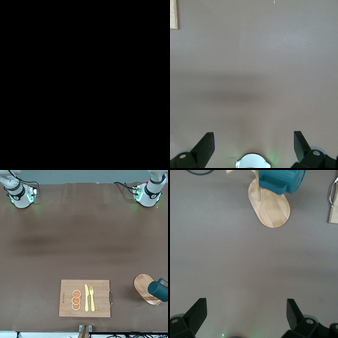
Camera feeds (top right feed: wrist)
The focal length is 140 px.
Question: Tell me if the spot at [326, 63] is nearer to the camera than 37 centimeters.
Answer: No.

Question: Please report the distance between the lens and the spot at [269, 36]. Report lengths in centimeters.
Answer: 59.4 centimeters.

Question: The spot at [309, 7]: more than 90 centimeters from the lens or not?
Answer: No.

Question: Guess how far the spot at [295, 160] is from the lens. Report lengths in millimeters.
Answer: 712 millimeters.

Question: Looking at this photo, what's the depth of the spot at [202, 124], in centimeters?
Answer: 72.2 centimeters.

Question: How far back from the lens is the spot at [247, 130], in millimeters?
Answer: 703 millimeters.

